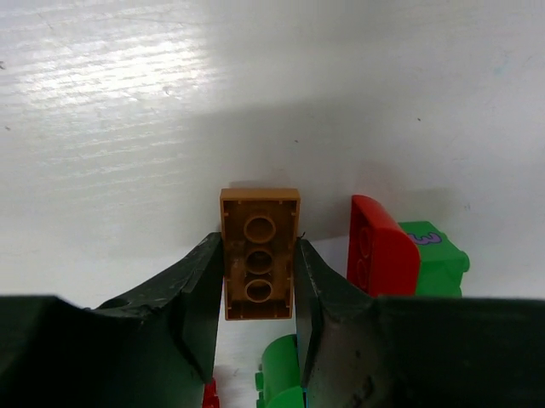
Pick the farther one: the orange lego at (260,263) or the red lego at (381,246).
A) the orange lego
B) the red lego
Answer: A) the orange lego
Camera distance of the spot at pixel (192,127)?
A) 27.3 in
B) 5.2 in
C) 15.7 in
D) 9.0 in
Answer: B) 5.2 in
Depth of the spot at pixel (60,70) from the viewer?
A) 8.5 in
B) 4.7 in
Answer: B) 4.7 in
please estimate depth for the spot at pixel (308,87)
A) 10.1 in
B) 7.1 in
C) 3.6 in
D) 5.1 in
Answer: D) 5.1 in
What distance is there between the red lego at (381,246) and the orange lego at (260,263)?
A) 2.0 in
B) 0.6 in
C) 1.1 in
D) 3.7 in
Answer: A) 2.0 in
what is distance between the spot at pixel (308,87) and the spot at pixel (2,151)
A) 4.8 in
B) 8.4 in
Answer: A) 4.8 in
Tell me the distance from the camera to the spot at pixel (534,99).
A) 2.6 in
B) 5.4 in
Answer: B) 5.4 in
I'm wondering how far the spot at pixel (60,70) is from the spot at pixel (534,99).
A) 4.3 in
B) 7.3 in
Answer: B) 7.3 in
